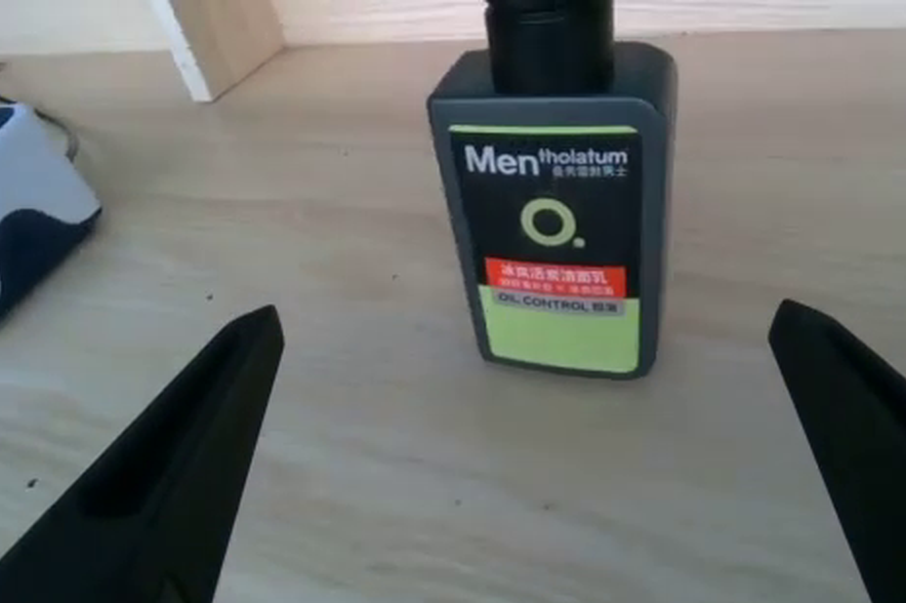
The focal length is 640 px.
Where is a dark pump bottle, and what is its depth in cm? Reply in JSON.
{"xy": [553, 106], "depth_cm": 15.8}
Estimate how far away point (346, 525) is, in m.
0.195
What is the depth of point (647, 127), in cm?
15.8
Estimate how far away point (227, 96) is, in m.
0.477
